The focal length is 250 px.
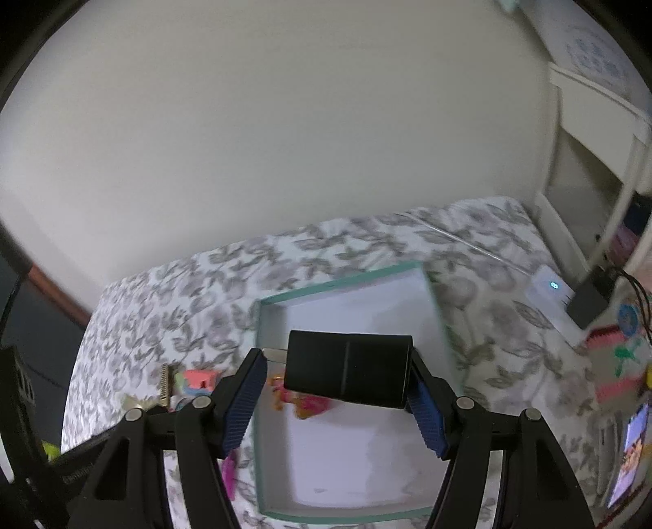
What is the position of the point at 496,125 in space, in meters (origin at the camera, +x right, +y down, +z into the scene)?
(0.277, -0.269, 0.285)

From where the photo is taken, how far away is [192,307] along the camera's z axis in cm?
43.8

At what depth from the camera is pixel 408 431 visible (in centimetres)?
22.8

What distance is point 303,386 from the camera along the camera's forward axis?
9.6 cm

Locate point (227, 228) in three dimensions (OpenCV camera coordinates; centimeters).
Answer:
(-22.5, -12.5, 50.2)

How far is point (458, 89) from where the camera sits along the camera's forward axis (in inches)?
10.04

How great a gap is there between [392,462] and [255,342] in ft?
0.736

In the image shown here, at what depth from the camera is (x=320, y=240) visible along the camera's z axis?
1.419 ft

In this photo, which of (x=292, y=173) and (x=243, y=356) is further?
(x=292, y=173)

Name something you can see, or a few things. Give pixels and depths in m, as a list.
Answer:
- black box [346,368]: 0.094 m

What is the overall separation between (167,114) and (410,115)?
415 millimetres

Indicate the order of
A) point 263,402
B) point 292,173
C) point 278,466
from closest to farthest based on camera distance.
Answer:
point 278,466 < point 263,402 < point 292,173

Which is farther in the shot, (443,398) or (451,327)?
(451,327)

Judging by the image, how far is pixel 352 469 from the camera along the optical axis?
219 millimetres

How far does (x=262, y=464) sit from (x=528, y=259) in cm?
46.3

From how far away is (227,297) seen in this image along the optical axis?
423 mm

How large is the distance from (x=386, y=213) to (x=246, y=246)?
0.923 ft

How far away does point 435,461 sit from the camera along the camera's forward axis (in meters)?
0.199
